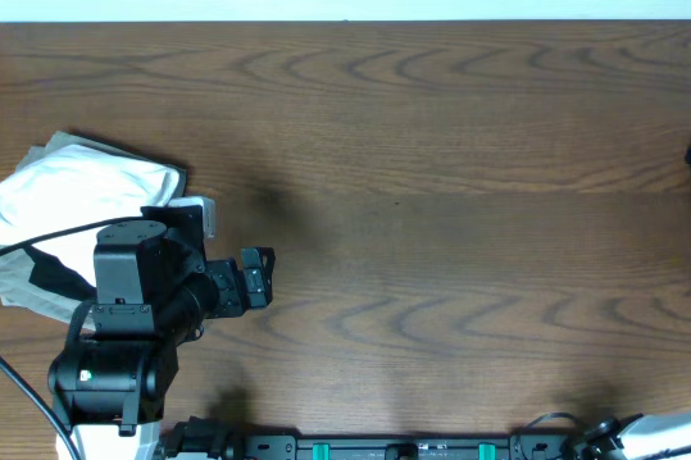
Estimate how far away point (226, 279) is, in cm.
60.0
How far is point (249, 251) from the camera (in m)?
0.613
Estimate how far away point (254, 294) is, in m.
0.622
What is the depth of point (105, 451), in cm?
43.3
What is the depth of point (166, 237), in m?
0.509
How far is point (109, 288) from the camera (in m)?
0.480
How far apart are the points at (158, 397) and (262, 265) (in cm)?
18.7
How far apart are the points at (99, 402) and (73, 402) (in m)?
0.020
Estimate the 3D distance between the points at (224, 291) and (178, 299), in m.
0.061
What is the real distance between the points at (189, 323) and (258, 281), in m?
0.087
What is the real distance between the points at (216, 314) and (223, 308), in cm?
1.3
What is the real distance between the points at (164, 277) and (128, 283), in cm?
3.8
